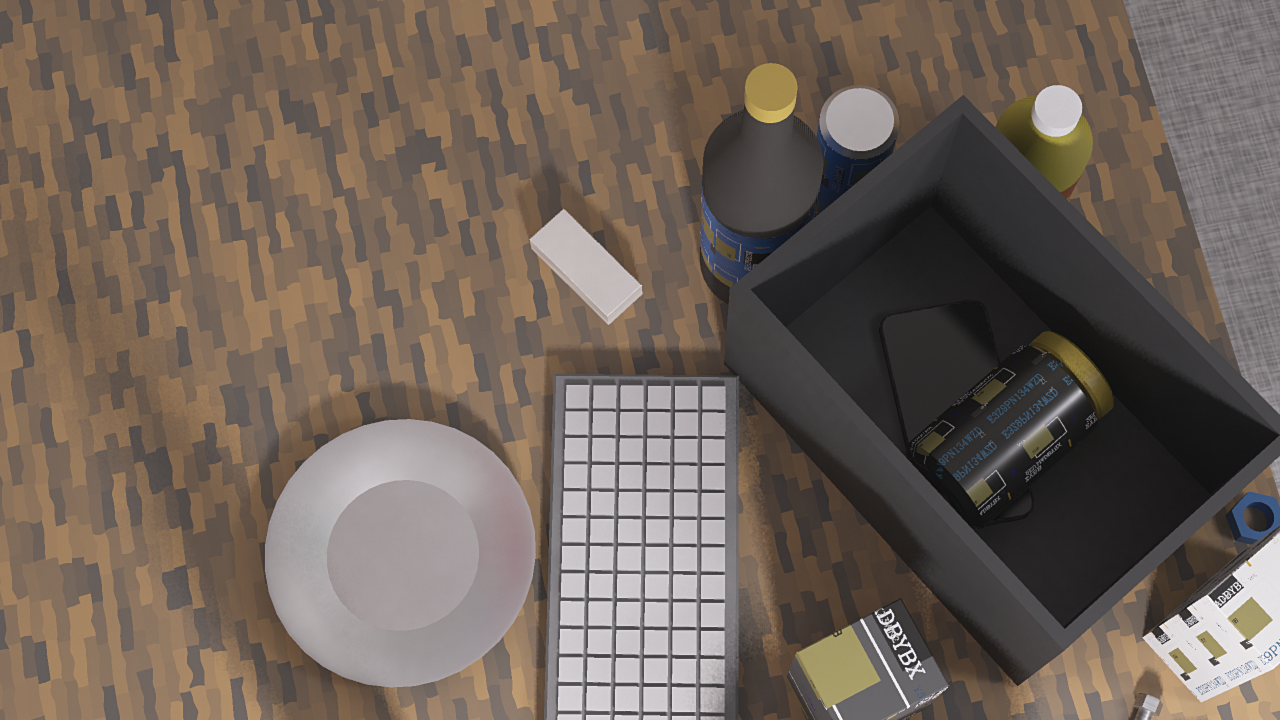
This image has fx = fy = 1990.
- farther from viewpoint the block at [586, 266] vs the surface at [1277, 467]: the surface at [1277, 467]
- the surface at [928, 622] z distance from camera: 1.36 m
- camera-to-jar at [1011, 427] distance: 1.30 m
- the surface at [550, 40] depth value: 1.48 m
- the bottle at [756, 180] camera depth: 1.22 m
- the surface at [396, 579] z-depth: 1.37 m
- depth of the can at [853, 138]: 1.31 m
